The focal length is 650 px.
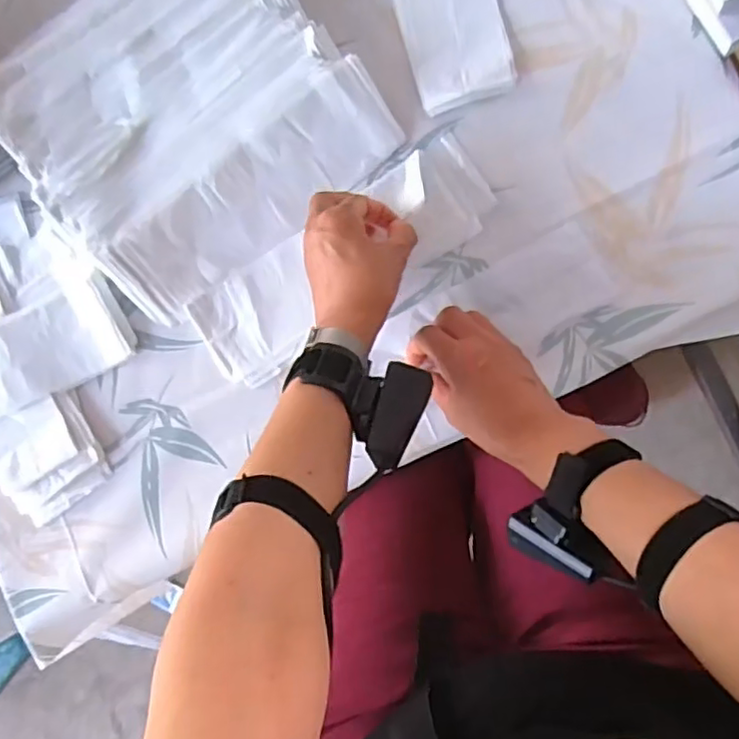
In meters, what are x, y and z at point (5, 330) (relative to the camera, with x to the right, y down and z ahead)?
(-0.334, -0.034, 0.599)

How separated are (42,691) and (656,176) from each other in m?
1.309

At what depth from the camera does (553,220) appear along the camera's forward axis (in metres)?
0.561

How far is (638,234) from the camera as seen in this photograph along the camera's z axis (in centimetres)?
55.6

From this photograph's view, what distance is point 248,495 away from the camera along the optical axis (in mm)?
366

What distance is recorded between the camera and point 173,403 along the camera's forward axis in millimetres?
594

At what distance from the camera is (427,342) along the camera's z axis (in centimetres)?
51.2

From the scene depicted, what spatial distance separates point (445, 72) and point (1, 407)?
0.498m

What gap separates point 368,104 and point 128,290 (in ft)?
0.862

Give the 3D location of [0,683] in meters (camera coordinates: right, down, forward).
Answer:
(-0.683, 0.582, 1.157)

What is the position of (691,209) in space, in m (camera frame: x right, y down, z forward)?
(0.268, -0.132, 0.554)

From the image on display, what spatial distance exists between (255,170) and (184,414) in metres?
0.223

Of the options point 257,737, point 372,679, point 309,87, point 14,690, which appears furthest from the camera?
point 14,690

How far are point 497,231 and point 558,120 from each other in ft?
0.347

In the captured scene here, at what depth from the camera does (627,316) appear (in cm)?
54.6

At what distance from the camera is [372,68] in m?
0.596

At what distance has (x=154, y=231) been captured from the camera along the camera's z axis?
56.9cm

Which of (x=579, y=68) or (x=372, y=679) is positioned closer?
(x=372, y=679)

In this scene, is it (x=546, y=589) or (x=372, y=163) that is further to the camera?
(x=372, y=163)

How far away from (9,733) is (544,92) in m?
1.362

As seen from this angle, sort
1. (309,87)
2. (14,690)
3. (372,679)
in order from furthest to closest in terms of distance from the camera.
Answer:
(14,690), (309,87), (372,679)

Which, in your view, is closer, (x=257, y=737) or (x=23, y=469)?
(x=257, y=737)

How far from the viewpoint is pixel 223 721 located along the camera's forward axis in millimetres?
268
